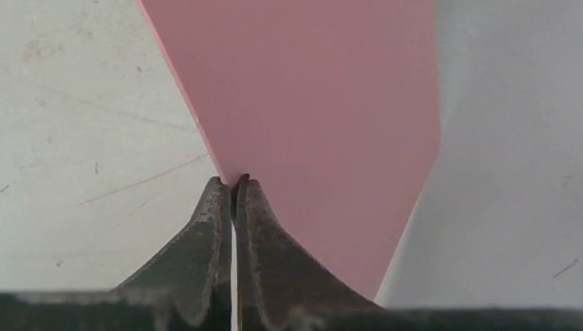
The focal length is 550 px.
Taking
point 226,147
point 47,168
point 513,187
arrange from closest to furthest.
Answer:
point 226,147
point 47,168
point 513,187

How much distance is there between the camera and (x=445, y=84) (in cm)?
43.3

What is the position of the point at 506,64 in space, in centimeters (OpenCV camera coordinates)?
(17.1, -8.2, 45.2)

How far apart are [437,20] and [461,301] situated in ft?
0.708

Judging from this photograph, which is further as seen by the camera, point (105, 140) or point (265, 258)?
point (105, 140)

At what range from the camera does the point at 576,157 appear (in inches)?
17.53

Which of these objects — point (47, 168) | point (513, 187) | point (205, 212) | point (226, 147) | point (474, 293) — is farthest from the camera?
point (513, 187)

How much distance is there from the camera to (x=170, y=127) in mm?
366

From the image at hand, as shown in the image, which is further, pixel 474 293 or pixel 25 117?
pixel 474 293

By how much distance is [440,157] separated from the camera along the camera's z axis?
0.413 meters

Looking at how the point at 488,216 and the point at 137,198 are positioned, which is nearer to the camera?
the point at 137,198

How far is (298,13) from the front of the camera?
160mm

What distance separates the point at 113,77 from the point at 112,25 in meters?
0.040

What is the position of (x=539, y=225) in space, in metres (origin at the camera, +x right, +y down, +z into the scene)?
(0.179, 0.043, 0.420)

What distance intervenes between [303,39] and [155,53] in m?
0.236

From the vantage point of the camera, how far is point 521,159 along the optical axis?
16.99 inches

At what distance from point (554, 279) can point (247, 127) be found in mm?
344

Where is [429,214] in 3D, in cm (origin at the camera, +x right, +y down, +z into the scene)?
(9.5, 3.4, 39.9)

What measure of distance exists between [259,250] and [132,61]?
306 mm

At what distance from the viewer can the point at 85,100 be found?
0.355m

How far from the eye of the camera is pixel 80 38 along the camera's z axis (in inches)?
14.36

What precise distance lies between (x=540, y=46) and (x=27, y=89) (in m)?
0.402

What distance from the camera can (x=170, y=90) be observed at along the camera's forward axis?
14.65 inches
